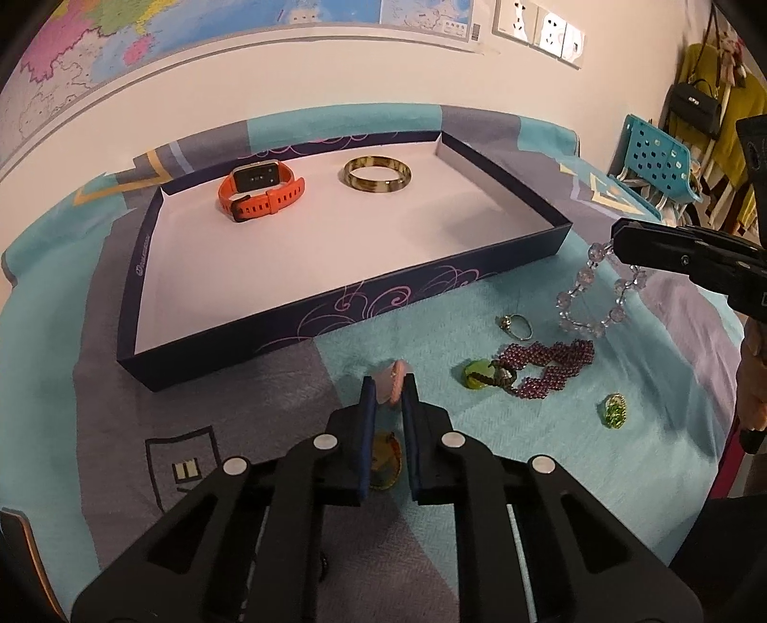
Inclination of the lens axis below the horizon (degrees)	53°
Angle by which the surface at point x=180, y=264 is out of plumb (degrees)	89°
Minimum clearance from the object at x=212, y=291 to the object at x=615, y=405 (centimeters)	10.5 centimeters
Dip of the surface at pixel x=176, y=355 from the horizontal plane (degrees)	89°
